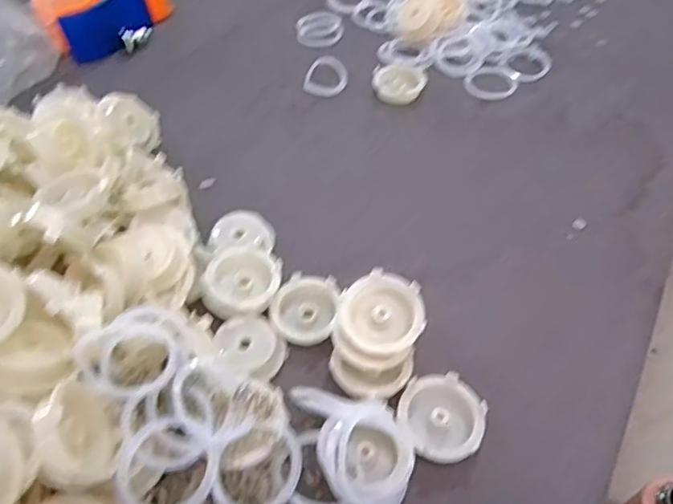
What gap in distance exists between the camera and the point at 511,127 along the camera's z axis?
0.554 m

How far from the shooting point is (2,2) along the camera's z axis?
23.59 inches

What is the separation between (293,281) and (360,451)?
0.451 feet

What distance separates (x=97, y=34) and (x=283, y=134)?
24.6 centimetres

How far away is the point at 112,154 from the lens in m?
0.443

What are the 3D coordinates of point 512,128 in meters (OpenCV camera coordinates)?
(0.179, -0.126, 0.554)

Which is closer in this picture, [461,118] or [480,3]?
[461,118]

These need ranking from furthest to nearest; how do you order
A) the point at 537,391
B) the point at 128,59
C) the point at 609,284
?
the point at 128,59 → the point at 609,284 → the point at 537,391

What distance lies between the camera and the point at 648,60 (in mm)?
608

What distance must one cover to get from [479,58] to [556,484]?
0.461m

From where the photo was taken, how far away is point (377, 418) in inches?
13.15

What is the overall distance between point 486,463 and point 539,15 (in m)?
0.552

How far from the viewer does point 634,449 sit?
3.426 feet

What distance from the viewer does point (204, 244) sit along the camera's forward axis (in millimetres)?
452

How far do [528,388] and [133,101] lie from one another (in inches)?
17.01

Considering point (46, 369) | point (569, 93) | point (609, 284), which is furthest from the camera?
point (569, 93)

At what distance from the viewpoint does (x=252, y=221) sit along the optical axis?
18.10 inches

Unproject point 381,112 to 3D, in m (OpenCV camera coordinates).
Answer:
(0.048, -0.150, 0.587)

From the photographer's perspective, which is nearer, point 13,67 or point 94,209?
point 94,209

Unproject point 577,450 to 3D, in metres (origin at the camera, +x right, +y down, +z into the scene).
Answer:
(0.154, 0.126, 0.348)

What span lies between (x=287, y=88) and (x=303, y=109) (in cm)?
3.0

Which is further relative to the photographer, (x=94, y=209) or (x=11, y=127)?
(x=11, y=127)

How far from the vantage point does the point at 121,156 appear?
453 millimetres
